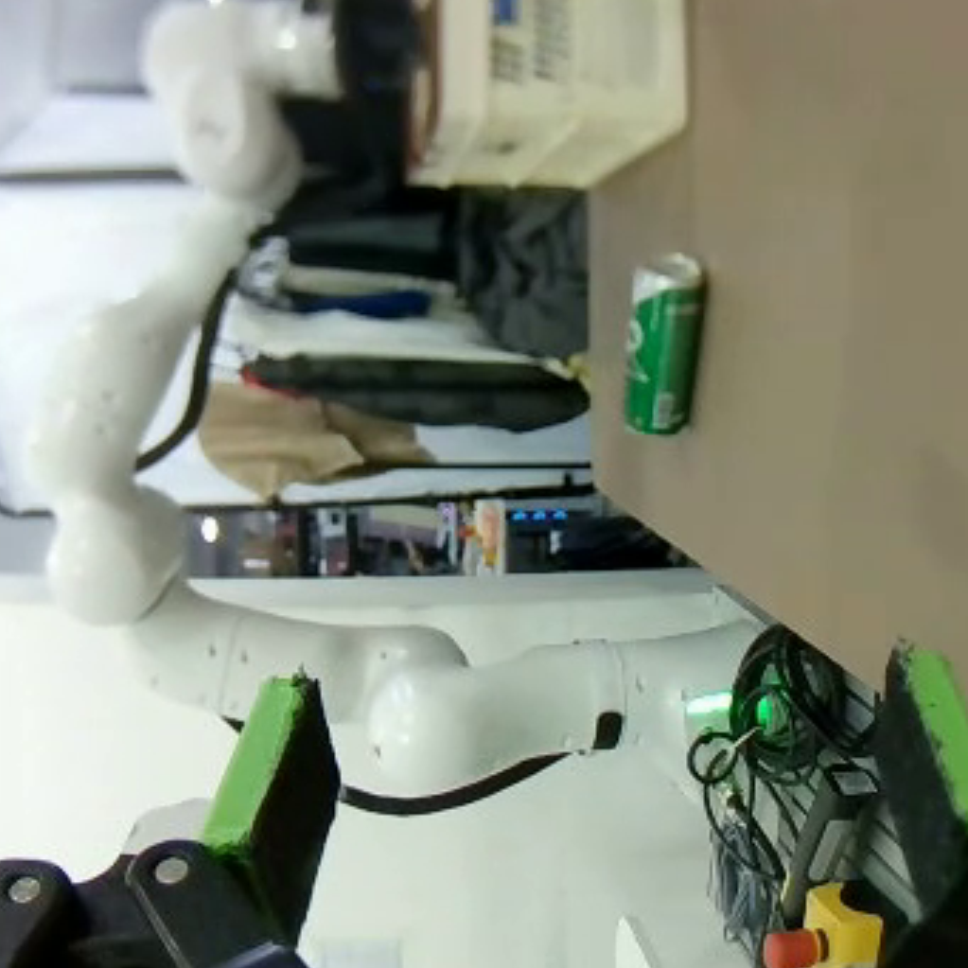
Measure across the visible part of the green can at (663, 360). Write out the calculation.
Physical size ≈ 13.9 cm
Edges: (661, 433), (668, 257)
Size in pixels = √((668 - 661)² + (433 - 257)²) = 176 px
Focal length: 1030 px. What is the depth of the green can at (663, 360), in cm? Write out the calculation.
Depth = focal length × physical size / size in pixels = 1030 × 13.9 / 176 = 81.3 cm
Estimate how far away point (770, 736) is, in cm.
88.5
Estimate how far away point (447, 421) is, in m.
2.069
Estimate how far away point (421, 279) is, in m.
2.130
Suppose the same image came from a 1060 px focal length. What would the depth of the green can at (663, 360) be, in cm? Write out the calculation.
Depth = focal length × physical size / size in pixels = 1060 × 13.9 / 176 = 83.7 cm
